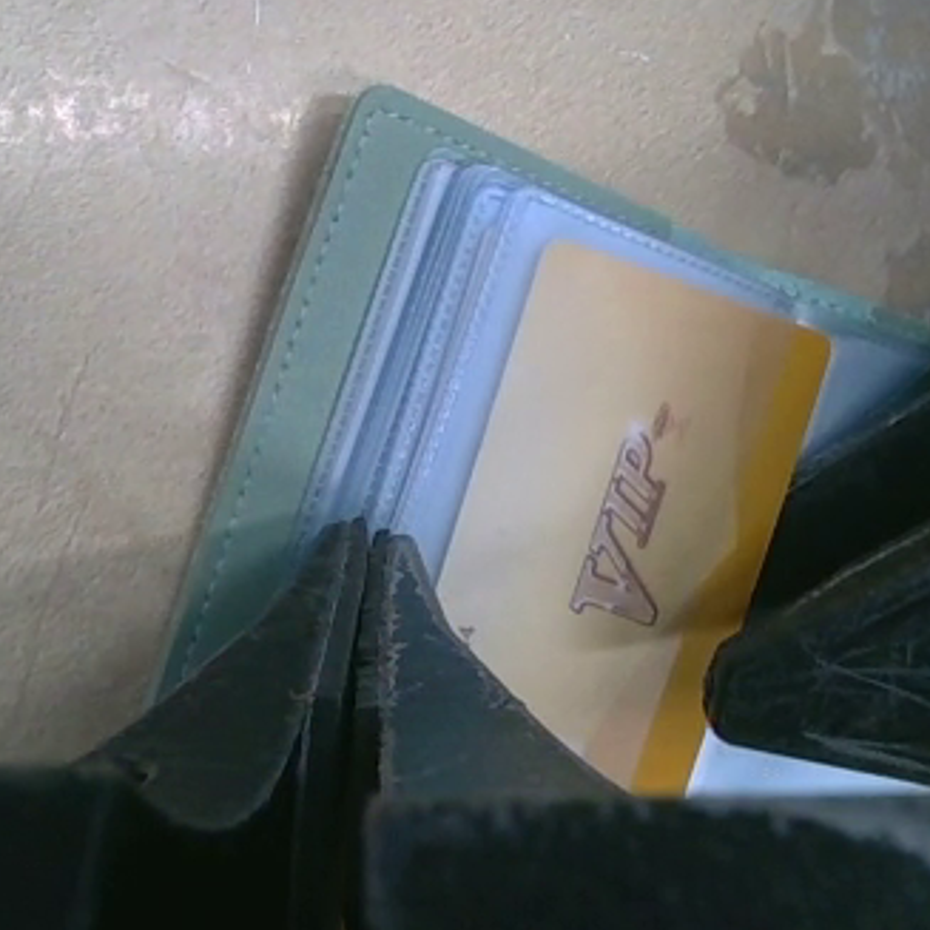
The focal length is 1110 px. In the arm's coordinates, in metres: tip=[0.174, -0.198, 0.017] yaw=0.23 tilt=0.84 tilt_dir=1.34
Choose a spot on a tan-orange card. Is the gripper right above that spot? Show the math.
Tan-orange card: at (652, 405)
Where the gripper would land: (334, 536)
Offset right in the image ~ 0.043 m
Offset up in the image ~ 0.019 m
Image right, in the arm's axes = (cos(yaw), sin(yaw)) = (cos(0.23), sin(0.23)) = (0.974, 0.228)
Image up, in the arm's axes = (-sin(yaw), cos(yaw)) = (-0.228, 0.974)
Move = offset right * image right + offset up * image up = 0.043 * (0.974, 0.228) + 0.019 * (-0.228, 0.974) = (0.038, 0.028) m
Target = tip + move = (0.174, -0.198) + (0.038, 0.028) = (0.212, -0.170) m
Length of the move = sqrt(0.038**2 + 0.028**2) = 0.047 m
Lined up (within 0.02 m)? 0.047 >= 0.02, so no
